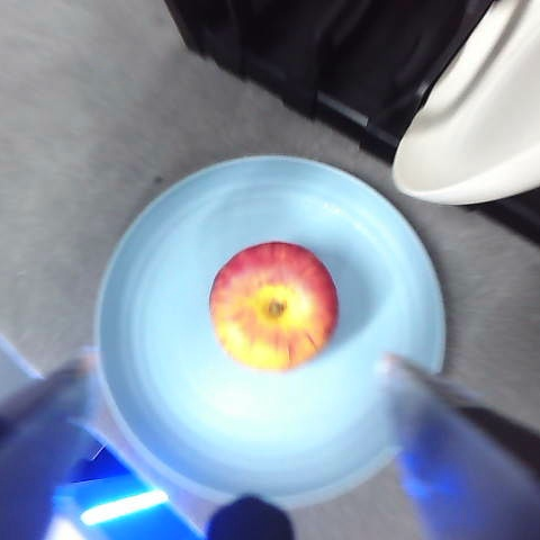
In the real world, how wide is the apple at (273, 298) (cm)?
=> 6.4 cm
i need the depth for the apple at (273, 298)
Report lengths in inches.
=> 9.7 in
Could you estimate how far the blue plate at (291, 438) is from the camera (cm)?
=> 29.3 cm
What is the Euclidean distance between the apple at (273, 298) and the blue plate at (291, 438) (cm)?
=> 9.6 cm
